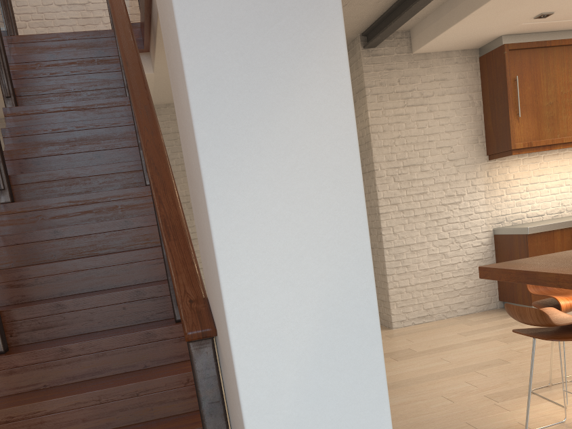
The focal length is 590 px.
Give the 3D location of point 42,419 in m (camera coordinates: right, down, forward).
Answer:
(-1.07, 0.89, 2.50)

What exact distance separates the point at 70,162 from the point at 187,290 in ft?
8.36

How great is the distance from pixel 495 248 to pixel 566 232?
0.77 metres

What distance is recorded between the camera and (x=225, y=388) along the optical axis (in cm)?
195

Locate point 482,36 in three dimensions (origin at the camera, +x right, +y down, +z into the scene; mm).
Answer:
(1938, -1709, 6176)

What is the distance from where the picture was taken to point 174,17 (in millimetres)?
1620

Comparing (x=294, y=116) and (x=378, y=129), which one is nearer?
(x=294, y=116)

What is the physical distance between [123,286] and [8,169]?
1.44 metres

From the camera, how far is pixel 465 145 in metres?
6.57

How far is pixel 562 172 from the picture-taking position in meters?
6.85

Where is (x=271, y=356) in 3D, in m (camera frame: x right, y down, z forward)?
(-0.04, 0.40, 1.63)

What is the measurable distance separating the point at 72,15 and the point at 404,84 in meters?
3.77

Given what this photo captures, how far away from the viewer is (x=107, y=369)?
2.81 metres

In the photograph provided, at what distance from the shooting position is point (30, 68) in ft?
17.7

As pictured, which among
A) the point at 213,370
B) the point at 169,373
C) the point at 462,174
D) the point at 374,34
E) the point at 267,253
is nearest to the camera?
the point at 267,253

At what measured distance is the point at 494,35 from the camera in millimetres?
6189

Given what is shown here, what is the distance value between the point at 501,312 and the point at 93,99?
4596mm

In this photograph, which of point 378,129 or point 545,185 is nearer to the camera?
point 378,129

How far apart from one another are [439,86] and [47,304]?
4.85 meters

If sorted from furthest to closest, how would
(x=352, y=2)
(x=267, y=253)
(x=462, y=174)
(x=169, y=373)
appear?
1. (x=462, y=174)
2. (x=352, y=2)
3. (x=169, y=373)
4. (x=267, y=253)

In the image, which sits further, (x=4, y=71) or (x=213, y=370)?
(x=4, y=71)

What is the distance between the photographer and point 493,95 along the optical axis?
6420 mm

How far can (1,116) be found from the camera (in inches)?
168
